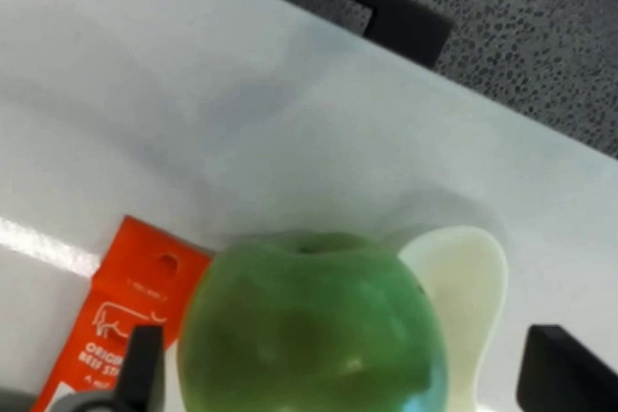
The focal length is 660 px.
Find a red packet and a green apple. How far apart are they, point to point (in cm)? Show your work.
Red packet: at (153, 266), depth ≈ 19.6 cm
Green apple: at (313, 374), depth ≈ 14.5 cm
Difference across the image ≈ 4.7 cm
Depth difference = 19.6 − 14.5 = 5.1 cm
Distance = √(difference across the image² + depth difference²) = √(4.7² + 5.1²) = 6.9 cm
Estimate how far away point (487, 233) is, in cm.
19.2
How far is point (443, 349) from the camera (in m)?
0.160
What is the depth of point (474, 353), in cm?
20.5
